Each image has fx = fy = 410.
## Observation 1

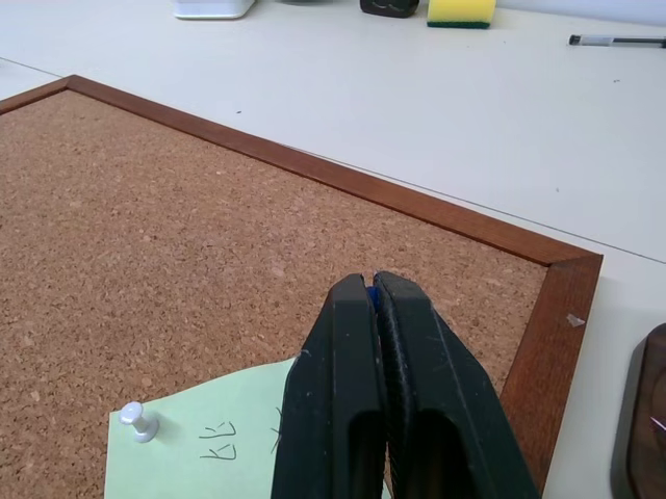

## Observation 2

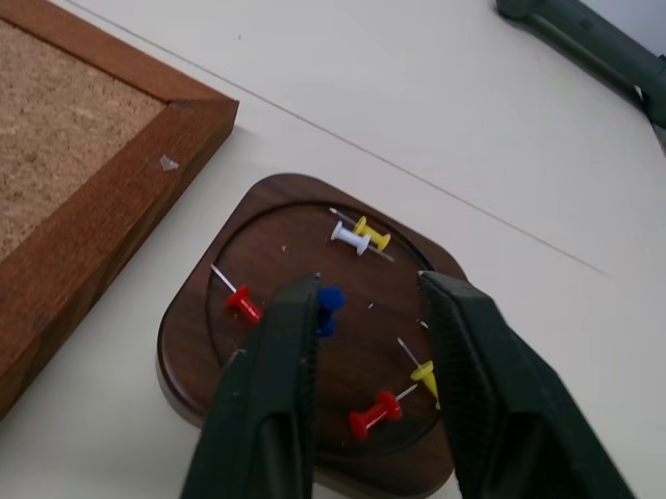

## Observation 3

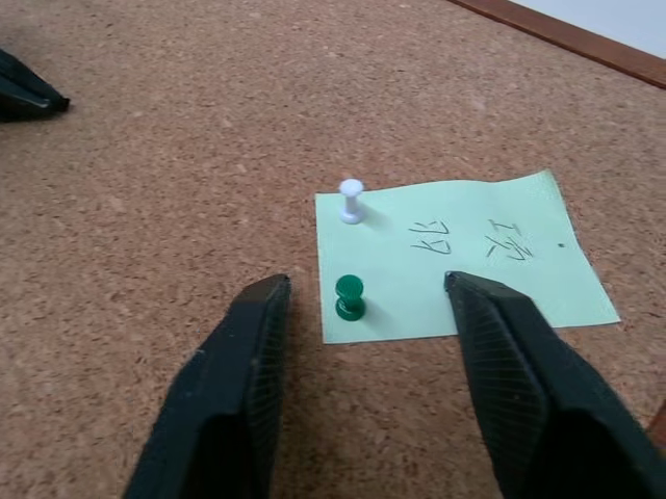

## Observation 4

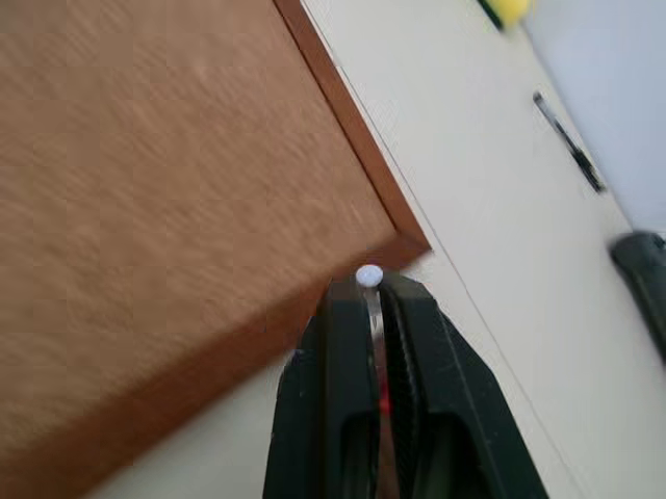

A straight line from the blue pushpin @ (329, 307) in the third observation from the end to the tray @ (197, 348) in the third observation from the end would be 3.7 centimetres long.
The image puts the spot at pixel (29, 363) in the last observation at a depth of 10.0 centimetres.
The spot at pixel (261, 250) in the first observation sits 18.3 centimetres from the camera.
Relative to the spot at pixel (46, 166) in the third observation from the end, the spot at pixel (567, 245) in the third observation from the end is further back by 11.2 centimetres.
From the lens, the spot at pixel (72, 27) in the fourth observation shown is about 13.3 centimetres away.
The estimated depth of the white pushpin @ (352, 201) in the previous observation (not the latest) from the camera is 11.9 centimetres.
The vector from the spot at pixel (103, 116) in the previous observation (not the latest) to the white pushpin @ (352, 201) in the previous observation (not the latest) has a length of 10.7 centimetres.
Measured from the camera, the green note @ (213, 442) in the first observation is 12.3 centimetres away.
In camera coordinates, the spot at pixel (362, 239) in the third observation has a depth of 12.1 centimetres.
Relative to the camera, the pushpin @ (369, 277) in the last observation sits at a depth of 9.9 centimetres.
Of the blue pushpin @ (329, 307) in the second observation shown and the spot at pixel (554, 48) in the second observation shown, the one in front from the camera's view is the blue pushpin @ (329, 307) in the second observation shown.
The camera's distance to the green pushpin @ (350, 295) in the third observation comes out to 9.8 centimetres.
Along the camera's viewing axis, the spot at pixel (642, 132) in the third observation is 14.8 centimetres out.
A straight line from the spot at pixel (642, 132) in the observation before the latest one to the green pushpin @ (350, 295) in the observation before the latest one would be 13.3 centimetres long.
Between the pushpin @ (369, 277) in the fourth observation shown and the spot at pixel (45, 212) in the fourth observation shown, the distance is 9.0 centimetres.
